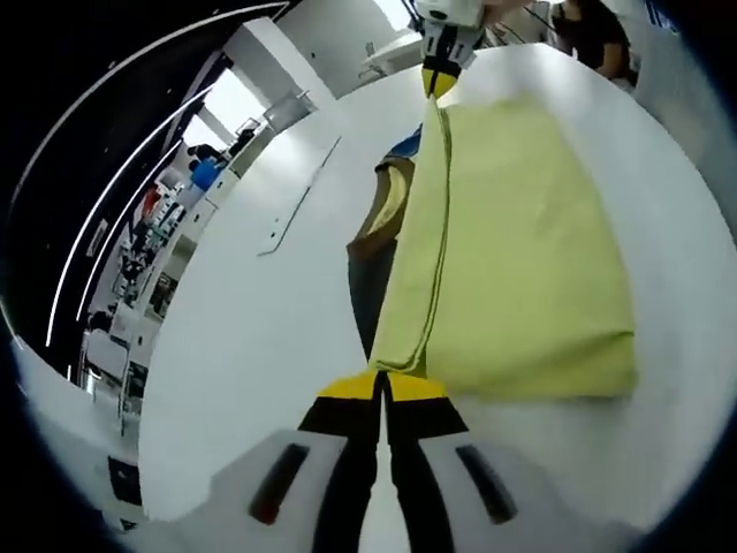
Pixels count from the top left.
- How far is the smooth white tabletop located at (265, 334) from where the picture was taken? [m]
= 0.24
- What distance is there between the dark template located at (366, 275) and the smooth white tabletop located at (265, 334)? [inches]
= 5
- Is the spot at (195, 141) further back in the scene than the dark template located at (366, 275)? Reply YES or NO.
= YES
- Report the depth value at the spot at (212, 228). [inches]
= 26
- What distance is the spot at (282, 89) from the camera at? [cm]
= 299
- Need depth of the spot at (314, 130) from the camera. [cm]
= 60
